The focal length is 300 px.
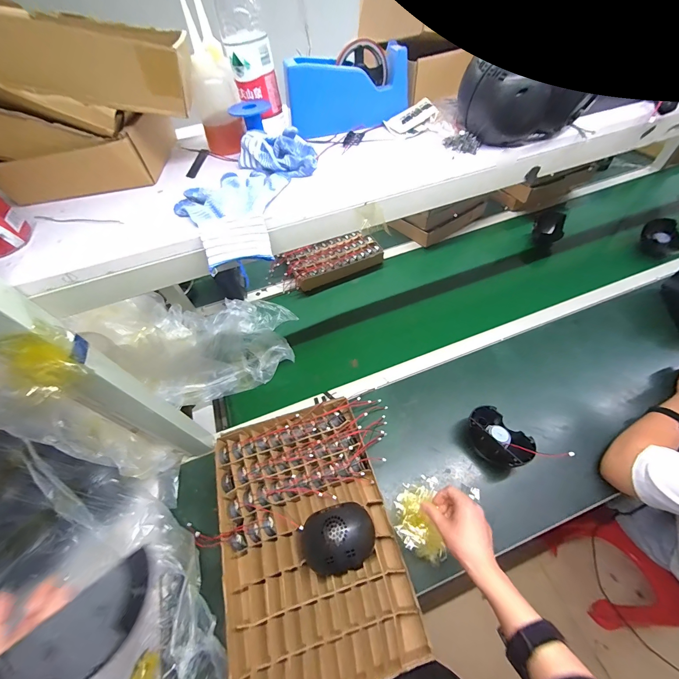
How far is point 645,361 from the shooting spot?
780 millimetres

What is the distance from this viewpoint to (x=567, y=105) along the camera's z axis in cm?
38.8

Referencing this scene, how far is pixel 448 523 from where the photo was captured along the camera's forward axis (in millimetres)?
461

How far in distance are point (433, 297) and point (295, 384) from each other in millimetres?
514

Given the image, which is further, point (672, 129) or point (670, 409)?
point (670, 409)

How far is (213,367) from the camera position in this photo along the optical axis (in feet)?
2.788

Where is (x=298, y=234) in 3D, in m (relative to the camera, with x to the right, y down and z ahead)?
(-0.057, -0.146, 0.417)

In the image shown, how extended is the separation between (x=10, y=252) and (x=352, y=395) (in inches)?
24.71

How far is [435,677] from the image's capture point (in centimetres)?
43.3

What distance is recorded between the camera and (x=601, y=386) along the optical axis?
752mm

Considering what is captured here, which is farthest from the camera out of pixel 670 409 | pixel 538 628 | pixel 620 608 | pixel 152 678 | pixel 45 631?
pixel 620 608

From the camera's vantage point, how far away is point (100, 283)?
14.35 inches

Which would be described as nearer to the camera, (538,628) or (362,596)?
(538,628)

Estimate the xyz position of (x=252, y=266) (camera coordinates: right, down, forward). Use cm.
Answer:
(-31.5, -26.3, 108.6)

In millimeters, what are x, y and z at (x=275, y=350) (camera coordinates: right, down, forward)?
(-175, 30, 821)

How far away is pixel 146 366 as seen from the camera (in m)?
0.729

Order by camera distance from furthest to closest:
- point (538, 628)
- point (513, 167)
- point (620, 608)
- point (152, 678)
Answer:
point (620, 608) > point (152, 678) > point (513, 167) > point (538, 628)

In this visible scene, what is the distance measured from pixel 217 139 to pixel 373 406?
2.025ft

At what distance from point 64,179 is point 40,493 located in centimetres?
56.9

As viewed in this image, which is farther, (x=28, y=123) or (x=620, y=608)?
(x=620, y=608)

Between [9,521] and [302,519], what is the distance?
0.547 meters

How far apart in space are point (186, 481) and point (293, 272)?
0.647 metres

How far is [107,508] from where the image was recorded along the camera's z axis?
1.848ft
